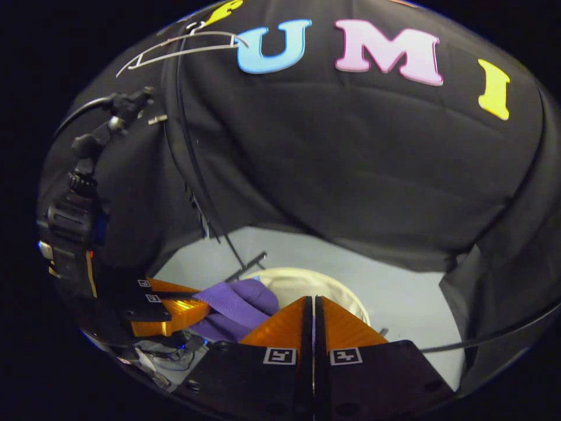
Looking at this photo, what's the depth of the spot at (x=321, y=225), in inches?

roughly 40.8 in

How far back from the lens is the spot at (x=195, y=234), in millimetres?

roughly 1293 mm

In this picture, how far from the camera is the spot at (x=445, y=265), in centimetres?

roughly 77.8 cm

